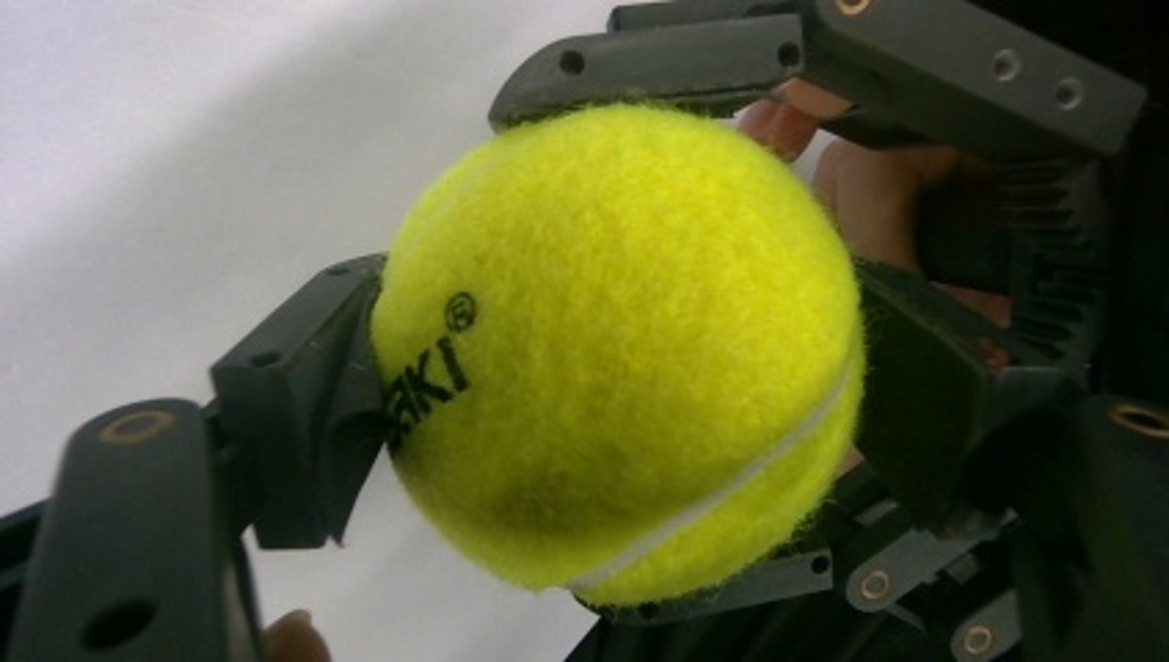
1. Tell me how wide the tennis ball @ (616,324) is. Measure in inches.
Somewhere near 2.0 in.
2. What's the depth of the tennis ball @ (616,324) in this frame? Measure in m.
Depth: 0.055 m.
